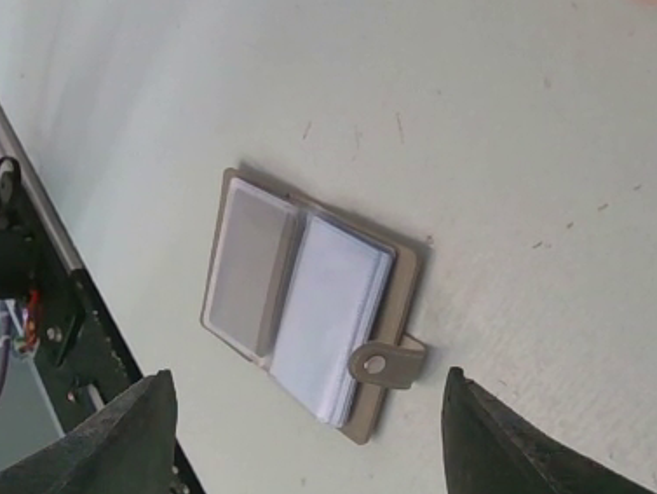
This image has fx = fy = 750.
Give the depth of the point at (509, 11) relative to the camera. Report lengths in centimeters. 32.6 centimeters.
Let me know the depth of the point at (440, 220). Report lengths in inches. 13.8 inches.
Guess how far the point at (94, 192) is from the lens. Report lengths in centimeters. 59.8 centimeters.
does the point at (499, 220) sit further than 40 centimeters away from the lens No.
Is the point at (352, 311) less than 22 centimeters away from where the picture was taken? No.
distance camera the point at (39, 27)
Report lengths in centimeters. 67.6 centimeters.
